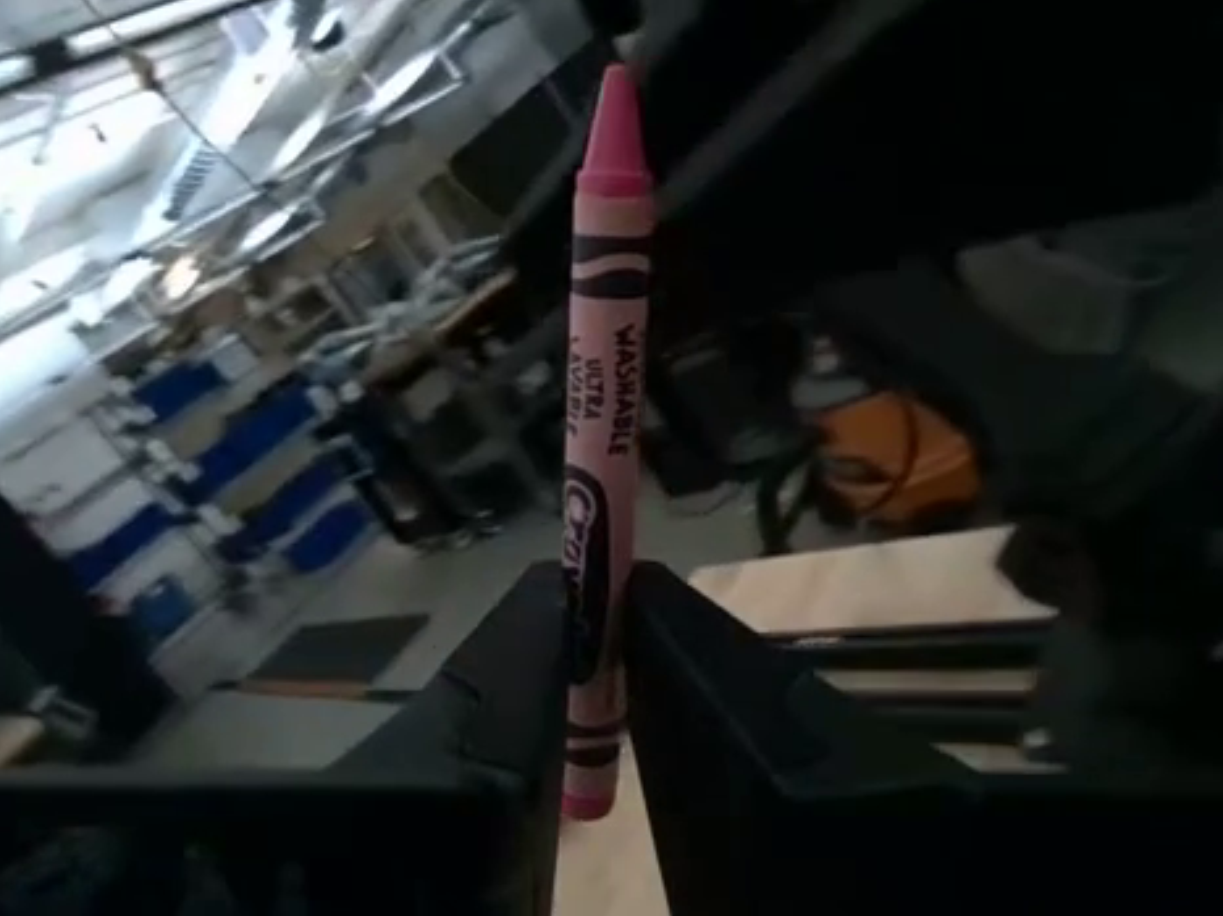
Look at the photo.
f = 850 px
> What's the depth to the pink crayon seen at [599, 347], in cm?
9.3 cm from the camera.
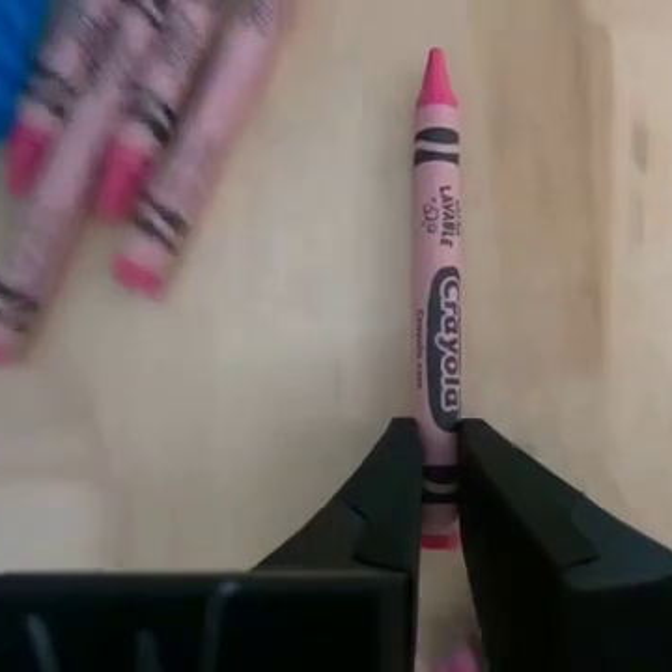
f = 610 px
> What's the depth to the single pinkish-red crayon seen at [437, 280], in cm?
10.9 cm from the camera.
